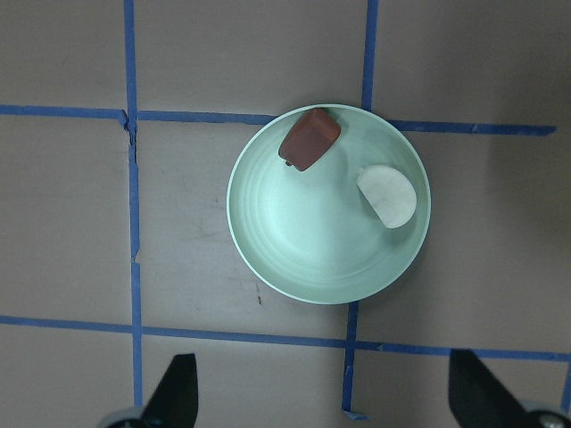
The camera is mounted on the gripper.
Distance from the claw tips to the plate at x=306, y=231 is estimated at 27.6 cm.
